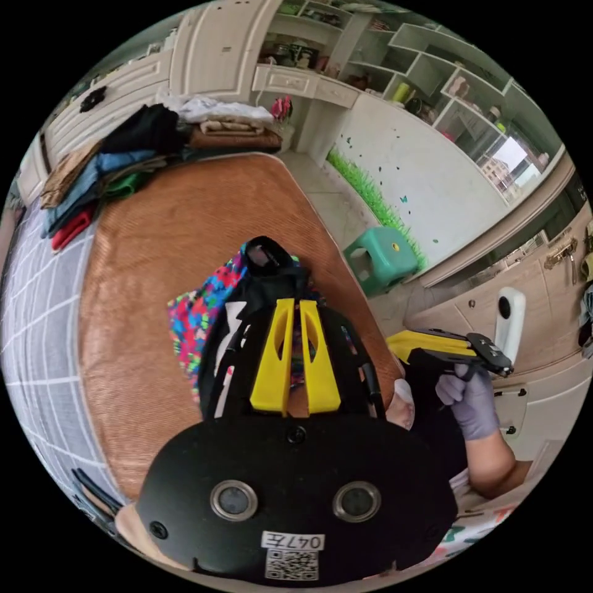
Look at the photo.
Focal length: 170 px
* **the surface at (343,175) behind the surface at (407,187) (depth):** 2 ft
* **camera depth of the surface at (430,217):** 4 ft
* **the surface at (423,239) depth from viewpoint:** 5 ft
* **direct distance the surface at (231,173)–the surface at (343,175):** 7 ft
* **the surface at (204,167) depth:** 2 ft
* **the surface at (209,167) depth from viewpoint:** 2 ft
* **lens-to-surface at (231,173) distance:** 2 ft
